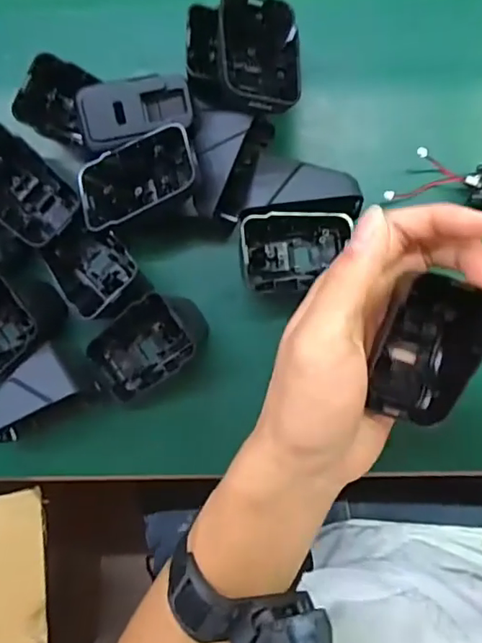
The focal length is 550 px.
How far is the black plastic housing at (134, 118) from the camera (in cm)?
30.7
